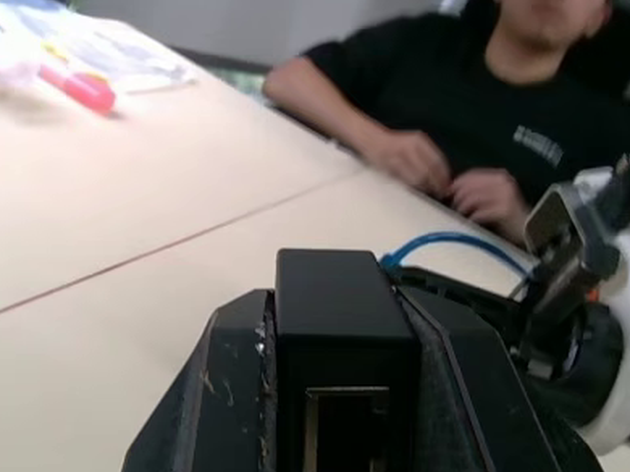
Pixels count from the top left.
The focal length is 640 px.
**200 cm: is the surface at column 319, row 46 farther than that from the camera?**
nope

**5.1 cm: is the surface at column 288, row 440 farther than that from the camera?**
yep

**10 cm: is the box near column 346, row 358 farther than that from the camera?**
nope

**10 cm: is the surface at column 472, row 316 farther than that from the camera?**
nope

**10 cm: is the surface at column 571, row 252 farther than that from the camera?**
yep

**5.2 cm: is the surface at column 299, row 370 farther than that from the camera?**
yep

